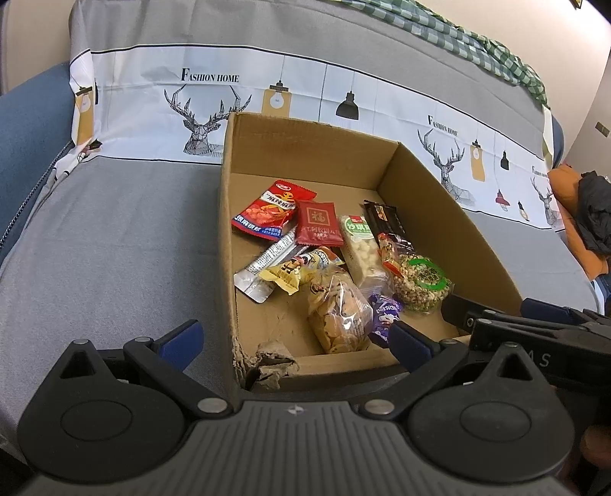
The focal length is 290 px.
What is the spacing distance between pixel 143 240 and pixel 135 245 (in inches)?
0.54

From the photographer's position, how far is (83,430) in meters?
0.040

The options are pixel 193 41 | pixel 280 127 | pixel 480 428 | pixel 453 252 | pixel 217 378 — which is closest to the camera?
pixel 480 428

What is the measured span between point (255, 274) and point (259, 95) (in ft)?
1.448

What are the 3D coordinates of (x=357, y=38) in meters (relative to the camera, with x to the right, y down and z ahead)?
(0.141, -0.512, 0.513)

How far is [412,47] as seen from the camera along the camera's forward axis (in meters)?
0.547

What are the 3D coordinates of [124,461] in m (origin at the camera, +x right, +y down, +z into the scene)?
(-0.033, 0.040, 0.036)

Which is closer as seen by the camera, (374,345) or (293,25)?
(374,345)

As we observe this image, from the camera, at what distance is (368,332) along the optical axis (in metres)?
0.233

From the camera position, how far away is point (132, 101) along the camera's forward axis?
0.464 m

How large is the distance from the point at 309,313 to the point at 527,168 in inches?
43.46

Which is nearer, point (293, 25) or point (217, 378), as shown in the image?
point (217, 378)

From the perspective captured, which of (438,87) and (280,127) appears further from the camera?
(438,87)

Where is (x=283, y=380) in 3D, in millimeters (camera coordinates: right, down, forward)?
(-7, 66, 140)

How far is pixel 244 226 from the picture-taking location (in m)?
0.336

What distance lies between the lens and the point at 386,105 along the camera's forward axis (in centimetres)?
60.6

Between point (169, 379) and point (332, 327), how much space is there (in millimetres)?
182

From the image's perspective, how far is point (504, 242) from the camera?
0.569 metres

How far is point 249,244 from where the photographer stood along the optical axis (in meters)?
0.331

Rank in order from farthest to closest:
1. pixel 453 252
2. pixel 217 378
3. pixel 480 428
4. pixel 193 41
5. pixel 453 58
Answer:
pixel 453 58 > pixel 193 41 > pixel 453 252 > pixel 217 378 > pixel 480 428

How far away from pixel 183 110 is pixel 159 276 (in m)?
0.404

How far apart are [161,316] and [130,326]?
36mm

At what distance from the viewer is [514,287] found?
0.237m
